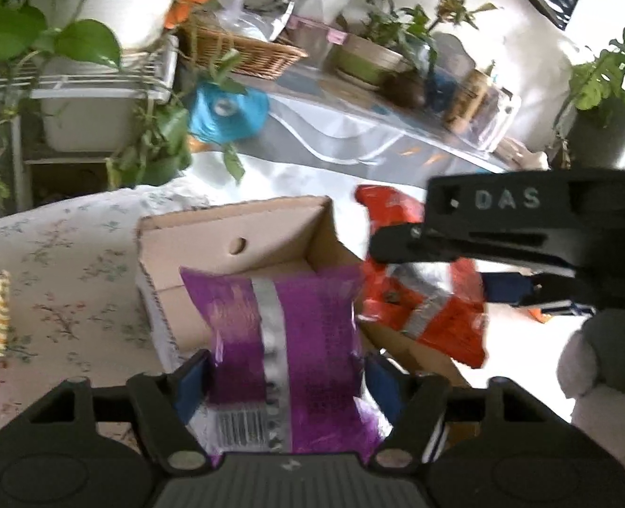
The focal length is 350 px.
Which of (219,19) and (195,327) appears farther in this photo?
(219,19)

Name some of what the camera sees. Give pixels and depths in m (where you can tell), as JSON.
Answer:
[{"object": "grey plush", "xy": [605, 372]}, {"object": "purple snack packet", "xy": [285, 348], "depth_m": 0.125}, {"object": "open cardboard box", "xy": [219, 230], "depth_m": 0.281}, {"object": "floral tablecloth", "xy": [73, 258], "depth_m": 0.289}]

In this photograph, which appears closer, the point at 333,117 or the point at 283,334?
the point at 283,334

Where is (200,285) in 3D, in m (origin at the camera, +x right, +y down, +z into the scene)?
(-0.045, 0.013, 0.137)

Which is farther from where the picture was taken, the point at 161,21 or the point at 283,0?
the point at 283,0

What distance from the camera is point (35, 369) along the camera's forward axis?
0.194 metres

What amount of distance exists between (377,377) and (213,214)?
19.7 cm

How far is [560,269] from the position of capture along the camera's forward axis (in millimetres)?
101

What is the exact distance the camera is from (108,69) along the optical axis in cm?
29.1

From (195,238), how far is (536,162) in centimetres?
89.2

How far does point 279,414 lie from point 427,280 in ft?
0.305

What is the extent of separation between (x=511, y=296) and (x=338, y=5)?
64.2 cm

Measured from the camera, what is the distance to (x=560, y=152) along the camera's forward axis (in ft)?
3.424

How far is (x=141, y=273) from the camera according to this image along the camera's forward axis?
235 mm

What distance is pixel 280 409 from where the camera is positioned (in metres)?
0.115

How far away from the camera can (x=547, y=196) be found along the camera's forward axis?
80mm

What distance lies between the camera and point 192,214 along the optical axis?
25.5cm

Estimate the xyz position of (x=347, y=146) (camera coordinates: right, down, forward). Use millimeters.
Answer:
(55, -165, 521)
